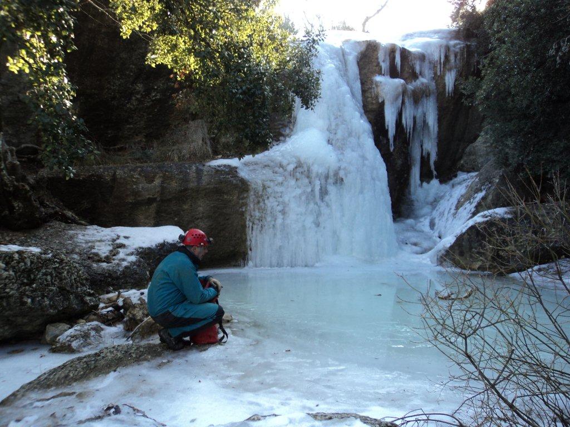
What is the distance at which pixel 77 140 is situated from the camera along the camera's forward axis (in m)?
4.73

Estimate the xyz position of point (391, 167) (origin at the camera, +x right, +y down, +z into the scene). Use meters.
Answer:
(3.64, -1.59, 14.05)

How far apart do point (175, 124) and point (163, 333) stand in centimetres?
926

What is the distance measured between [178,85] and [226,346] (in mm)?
9701

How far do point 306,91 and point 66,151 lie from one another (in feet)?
13.3

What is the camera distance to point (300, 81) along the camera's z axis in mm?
7152

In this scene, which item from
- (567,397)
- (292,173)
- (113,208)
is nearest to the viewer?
(567,397)

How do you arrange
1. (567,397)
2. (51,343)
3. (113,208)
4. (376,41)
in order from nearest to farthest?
1. (567,397)
2. (51,343)
3. (113,208)
4. (376,41)

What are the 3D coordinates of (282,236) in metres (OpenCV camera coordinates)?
(-0.06, 0.57, 10.41)

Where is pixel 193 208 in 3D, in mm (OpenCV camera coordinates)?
(-2108, -122, 9484)

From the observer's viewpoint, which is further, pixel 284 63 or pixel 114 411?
pixel 284 63

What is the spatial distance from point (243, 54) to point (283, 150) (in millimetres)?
5868

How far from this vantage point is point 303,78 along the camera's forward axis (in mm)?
7184

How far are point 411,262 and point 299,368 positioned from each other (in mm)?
7755

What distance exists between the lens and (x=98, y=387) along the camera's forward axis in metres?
2.81

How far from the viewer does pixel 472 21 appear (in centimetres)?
1494

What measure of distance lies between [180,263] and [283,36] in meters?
5.03

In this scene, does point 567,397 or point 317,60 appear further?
point 317,60

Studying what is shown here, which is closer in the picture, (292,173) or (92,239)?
(92,239)

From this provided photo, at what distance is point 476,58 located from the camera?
14320 millimetres

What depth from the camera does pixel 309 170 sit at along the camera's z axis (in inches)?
435

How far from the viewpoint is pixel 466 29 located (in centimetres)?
1490

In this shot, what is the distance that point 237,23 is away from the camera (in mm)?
5934
